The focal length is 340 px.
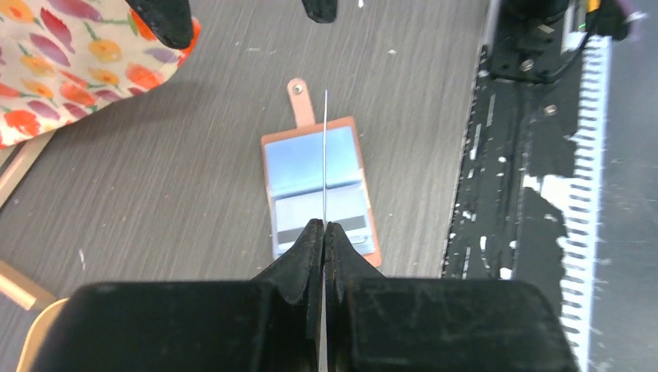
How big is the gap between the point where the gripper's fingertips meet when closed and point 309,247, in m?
0.042

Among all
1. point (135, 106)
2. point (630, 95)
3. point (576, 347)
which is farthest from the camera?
point (135, 106)

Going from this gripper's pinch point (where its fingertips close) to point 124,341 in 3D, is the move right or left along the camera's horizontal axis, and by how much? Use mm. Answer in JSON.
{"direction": "left", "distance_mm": 16}

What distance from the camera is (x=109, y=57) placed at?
0.962 ft

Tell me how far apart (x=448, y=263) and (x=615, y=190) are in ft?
0.566

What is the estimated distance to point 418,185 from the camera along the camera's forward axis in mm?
343

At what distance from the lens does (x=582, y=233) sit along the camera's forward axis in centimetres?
30.7

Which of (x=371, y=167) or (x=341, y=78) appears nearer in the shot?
(x=371, y=167)

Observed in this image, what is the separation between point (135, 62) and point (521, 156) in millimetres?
382

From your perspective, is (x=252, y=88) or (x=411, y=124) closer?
(x=411, y=124)

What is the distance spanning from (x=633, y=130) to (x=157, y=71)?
1.537 ft

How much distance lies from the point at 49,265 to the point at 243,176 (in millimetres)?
238

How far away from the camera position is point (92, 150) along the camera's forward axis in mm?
403

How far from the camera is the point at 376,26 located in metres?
0.402

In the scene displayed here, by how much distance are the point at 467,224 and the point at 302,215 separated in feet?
0.530

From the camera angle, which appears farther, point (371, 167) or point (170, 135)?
point (170, 135)

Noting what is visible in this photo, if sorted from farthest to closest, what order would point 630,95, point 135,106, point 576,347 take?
1. point 135,106
2. point 630,95
3. point 576,347

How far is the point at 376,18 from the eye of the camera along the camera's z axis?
0.406m

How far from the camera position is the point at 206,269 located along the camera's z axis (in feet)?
1.132

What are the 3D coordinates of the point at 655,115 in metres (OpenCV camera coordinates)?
(0.324, -0.073, 0.329)

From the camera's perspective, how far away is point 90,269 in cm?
36.1

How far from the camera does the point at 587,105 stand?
0.340 m

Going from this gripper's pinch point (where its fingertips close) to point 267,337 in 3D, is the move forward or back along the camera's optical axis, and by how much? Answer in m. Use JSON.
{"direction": "back", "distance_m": 0.112}

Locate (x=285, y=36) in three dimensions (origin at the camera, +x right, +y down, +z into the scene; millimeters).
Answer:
(-53, -188, 415)

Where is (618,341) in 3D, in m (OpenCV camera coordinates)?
(0.245, 0.129, 0.280)

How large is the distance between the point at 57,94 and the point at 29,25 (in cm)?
7.9

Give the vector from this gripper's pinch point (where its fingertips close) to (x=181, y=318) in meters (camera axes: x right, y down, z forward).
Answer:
(-0.012, -0.005, -0.118)
